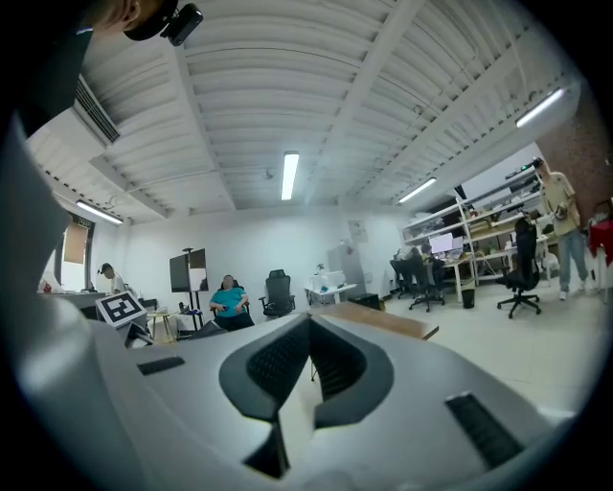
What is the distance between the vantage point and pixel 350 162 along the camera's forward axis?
2228 millimetres

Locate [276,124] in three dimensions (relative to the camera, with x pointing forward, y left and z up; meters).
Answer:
(1.366, 0.380, 1.389)

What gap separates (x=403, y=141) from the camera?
5.698 ft

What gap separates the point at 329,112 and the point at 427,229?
3372 mm

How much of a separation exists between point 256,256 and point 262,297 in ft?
2.83

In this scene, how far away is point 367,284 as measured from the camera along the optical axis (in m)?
2.99

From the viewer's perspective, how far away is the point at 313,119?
53.99 inches

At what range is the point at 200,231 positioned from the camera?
2594 millimetres

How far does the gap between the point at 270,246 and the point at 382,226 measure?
2.79 metres

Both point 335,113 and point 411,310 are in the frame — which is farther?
point 411,310

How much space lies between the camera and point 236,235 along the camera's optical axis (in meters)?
2.74

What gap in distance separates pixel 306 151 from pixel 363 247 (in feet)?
7.56

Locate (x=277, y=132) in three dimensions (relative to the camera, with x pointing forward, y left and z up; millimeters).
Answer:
(1486, 390, 1361)

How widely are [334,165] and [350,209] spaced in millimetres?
1307

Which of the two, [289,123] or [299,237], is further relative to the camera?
[299,237]

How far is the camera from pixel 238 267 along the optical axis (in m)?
2.63

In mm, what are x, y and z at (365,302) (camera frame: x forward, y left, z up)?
(2057, -865, -897)

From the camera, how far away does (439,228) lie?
3.28 meters

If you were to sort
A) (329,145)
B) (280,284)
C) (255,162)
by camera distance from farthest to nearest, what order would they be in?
1. (280,284)
2. (255,162)
3. (329,145)

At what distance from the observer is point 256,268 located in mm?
2699

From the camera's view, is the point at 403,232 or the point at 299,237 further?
the point at 403,232

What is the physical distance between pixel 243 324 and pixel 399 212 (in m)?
4.62

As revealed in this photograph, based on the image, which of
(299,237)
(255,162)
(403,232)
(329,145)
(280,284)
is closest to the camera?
(329,145)
